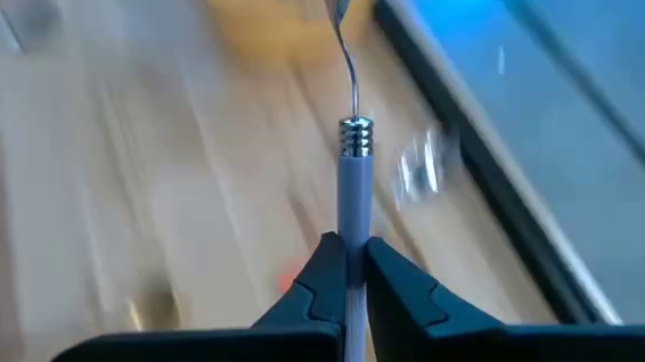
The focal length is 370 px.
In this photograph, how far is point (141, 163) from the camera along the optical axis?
0.896 feet

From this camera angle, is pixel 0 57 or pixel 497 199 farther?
pixel 0 57

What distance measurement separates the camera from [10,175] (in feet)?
0.851

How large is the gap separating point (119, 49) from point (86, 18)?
0.048 m

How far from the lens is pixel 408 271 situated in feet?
0.261

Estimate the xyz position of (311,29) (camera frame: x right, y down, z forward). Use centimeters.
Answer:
(-0.9, -12.2, 29.8)

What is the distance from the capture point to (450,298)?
68 millimetres

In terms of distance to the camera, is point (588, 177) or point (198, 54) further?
point (588, 177)

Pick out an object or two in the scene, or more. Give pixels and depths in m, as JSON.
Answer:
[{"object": "lavender-handled spoon", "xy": [352, 178], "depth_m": 0.096}]

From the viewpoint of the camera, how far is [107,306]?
229 mm

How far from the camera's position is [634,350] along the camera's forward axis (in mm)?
35

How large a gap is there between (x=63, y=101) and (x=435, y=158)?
296 mm

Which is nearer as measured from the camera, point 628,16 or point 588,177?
point 588,177

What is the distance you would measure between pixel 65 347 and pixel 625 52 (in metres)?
2.000

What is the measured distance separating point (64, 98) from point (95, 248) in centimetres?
13.0

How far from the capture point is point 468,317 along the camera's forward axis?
61mm

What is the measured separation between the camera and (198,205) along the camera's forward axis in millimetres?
263

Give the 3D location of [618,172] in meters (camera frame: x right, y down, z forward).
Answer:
(0.858, -0.025, 1.049)
